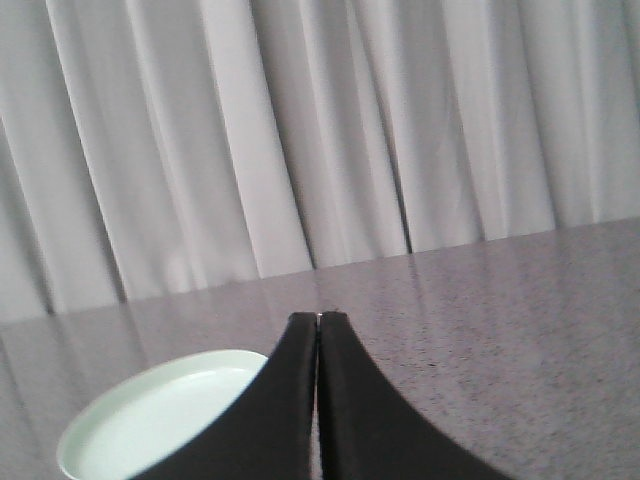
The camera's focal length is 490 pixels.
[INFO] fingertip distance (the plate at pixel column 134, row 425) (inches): 15
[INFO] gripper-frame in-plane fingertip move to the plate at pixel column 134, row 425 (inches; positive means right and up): -6, -10
